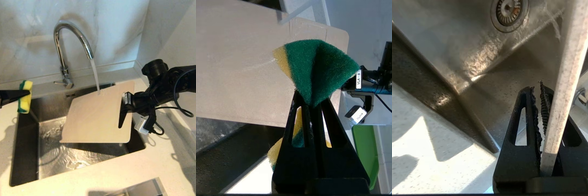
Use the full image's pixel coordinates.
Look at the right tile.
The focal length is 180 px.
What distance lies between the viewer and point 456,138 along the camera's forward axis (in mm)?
245

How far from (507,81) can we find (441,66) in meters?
0.162

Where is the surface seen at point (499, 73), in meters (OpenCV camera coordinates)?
(0.027, -0.068, 0.482)

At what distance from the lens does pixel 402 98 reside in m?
0.166

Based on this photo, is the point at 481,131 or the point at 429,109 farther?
the point at 481,131

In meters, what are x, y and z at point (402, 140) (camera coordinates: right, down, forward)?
(-0.087, 0.043, 0.194)

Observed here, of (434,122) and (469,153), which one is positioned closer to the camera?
(434,122)

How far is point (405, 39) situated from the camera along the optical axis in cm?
34.9

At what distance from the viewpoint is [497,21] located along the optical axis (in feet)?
1.413

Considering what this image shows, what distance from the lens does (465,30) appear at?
1.322 ft

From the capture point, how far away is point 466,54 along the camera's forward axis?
0.438 meters

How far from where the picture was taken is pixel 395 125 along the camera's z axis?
178 mm

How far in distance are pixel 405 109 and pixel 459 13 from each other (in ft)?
0.887

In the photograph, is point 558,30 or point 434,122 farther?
point 558,30

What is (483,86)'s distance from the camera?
0.479 metres

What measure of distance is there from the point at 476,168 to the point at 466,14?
12.29 inches

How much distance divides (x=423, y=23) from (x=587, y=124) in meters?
0.439
